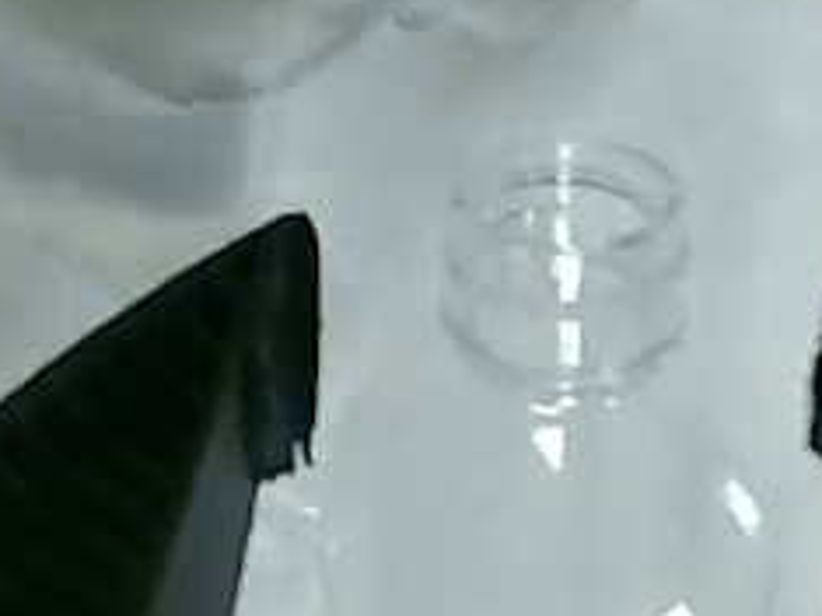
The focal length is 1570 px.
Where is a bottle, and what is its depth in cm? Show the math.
Position in the image: (550, 572)
Edge pixels: (330, 549), (764, 549)
Size in pixels = 764 − 330 = 434 px
Physical size ≈ 5.0 cm
Depth = focal length × physical size ÷ size in pixels = 1570 × 5.0 ÷ 434 = 18.1 cm
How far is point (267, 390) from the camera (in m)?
0.125
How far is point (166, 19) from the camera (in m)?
0.142
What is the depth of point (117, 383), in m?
0.115
